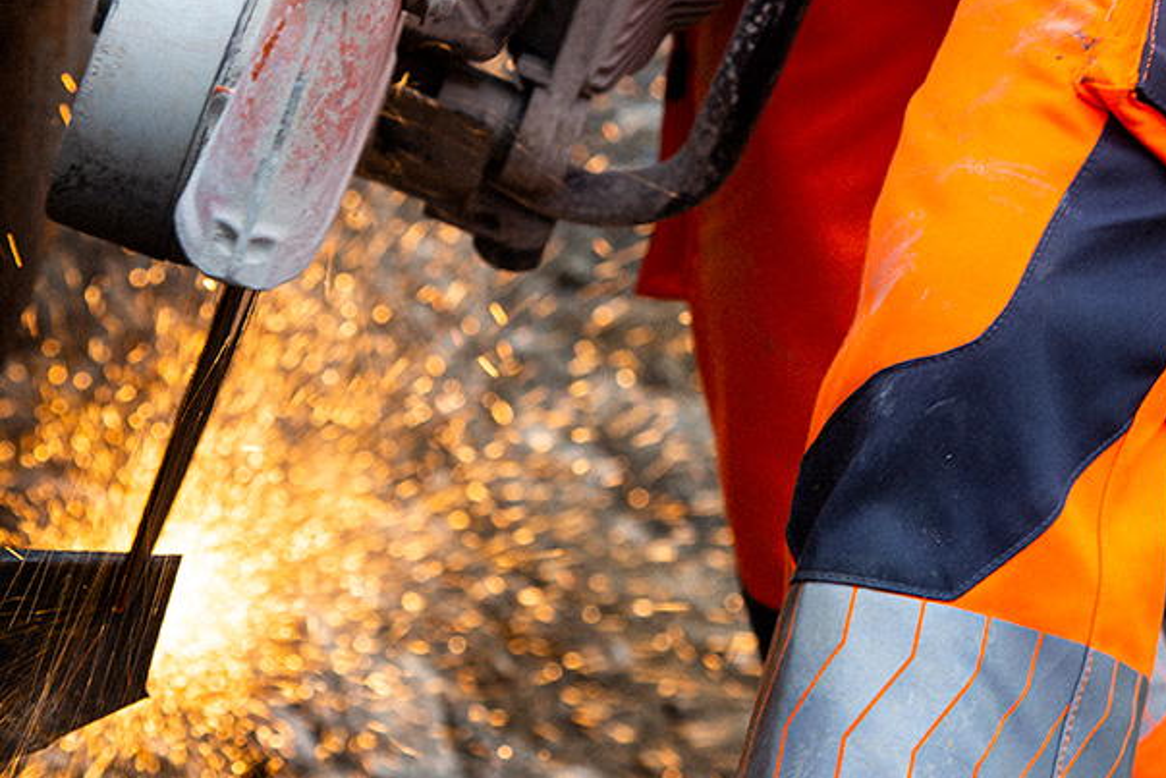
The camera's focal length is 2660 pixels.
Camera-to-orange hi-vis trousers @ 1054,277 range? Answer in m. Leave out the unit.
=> 1.26
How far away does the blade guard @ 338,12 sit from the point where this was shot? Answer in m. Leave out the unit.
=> 1.27
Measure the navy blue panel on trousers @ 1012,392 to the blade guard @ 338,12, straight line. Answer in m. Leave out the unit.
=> 0.37
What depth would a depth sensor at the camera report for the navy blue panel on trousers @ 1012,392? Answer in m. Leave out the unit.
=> 1.24
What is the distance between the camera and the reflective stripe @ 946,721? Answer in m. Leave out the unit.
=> 1.20
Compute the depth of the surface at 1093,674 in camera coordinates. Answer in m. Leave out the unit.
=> 1.24
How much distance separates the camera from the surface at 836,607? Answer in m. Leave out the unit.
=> 1.22
